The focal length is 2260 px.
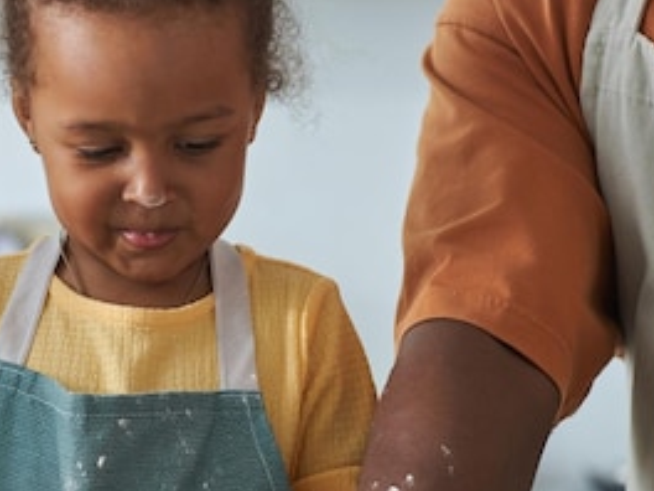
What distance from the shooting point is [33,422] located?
4.75 ft

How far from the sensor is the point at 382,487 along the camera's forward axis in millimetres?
1354

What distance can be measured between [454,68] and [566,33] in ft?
0.25

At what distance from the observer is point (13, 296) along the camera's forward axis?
4.93ft

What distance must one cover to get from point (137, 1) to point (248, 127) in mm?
117

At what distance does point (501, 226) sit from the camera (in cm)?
147

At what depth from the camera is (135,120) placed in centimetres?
142

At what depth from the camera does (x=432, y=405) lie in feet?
4.58

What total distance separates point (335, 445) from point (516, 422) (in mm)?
124

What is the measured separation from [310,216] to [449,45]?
73.9 inches

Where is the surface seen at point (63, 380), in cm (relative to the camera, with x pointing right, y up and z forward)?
(-17, -9, 147)

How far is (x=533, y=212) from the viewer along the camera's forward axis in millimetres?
1473

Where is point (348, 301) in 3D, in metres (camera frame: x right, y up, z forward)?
(0.03, -0.08, 3.40)

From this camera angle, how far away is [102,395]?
1.45 metres

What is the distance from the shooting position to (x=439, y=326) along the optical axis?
1.45m

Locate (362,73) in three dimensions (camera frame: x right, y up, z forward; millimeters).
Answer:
(53, 256, 3383)

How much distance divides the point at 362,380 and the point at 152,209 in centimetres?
19

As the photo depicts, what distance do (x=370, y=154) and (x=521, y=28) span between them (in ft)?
6.18
